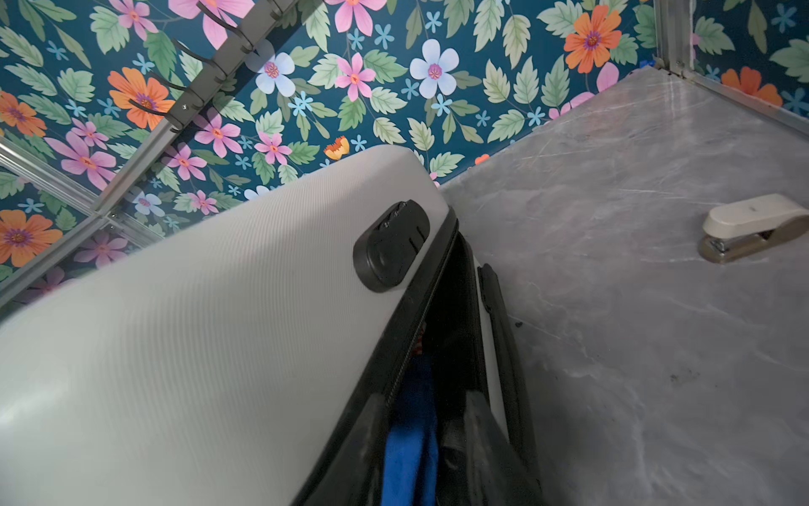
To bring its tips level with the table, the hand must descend 21.1 cm.
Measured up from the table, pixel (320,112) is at 24.0 cm.
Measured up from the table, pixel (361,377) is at 20.6 cm.
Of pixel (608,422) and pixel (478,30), pixel (478,30) is higher.
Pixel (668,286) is 0.0 cm above the table.
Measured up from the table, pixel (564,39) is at 9.5 cm.
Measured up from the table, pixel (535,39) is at 12.0 cm.
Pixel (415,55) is 21.2 cm above the table.
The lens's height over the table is 29.4 cm.
